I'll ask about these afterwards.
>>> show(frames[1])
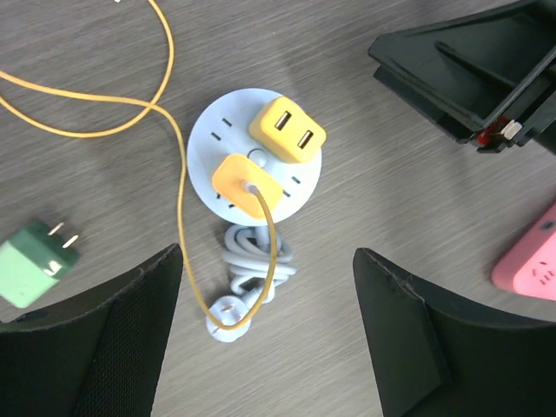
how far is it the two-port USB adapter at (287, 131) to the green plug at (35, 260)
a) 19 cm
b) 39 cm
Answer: a
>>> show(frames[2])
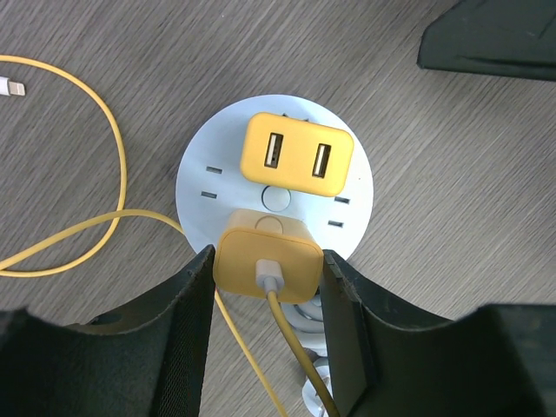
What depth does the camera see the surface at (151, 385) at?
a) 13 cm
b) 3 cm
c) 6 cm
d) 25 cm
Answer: c
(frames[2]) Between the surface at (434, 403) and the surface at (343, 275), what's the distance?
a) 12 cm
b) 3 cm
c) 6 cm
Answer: c
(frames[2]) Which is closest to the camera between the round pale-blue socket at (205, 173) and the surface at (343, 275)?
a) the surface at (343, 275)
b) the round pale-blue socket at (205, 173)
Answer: a
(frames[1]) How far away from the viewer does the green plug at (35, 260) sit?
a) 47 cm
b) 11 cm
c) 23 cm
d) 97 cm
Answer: c
